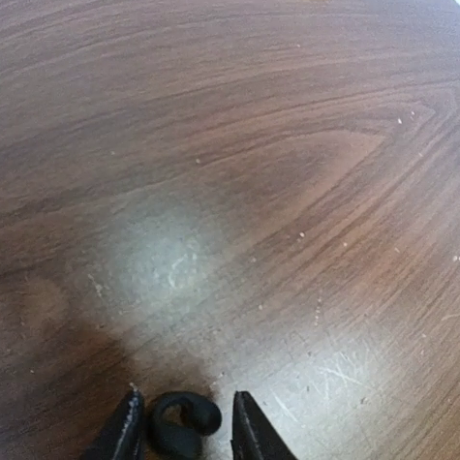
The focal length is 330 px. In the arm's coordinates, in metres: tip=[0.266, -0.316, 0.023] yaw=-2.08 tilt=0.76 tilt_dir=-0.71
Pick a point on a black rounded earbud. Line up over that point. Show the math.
Black rounded earbud: at (175, 441)
Going straight down, the gripper lands at: (182, 400)
Gap right in the image ≈ -0.003 m
Gap up in the image ≈ -0.015 m
Image right, in the arm's axes = (cos(yaw), sin(yaw)) = (cos(-2.08), sin(-2.08)) = (-0.487, -0.873)
Image up, in the arm's axes = (-sin(yaw), cos(yaw)) = (0.873, -0.487)
Move = gap right × image right + gap up × image up = -0.003 × (-0.487, -0.873) + (-0.015) × (0.873, -0.487) = (-0.012, 0.010) m
New position = tip + move = (0.266, -0.316) + (-0.012, 0.010) = (0.254, -0.306) m
Distance to move = √((-0.012)² + 0.010²) = 0.016 m
Lined up already (within 0.02 m)? 0.016 < 0.02, so yes
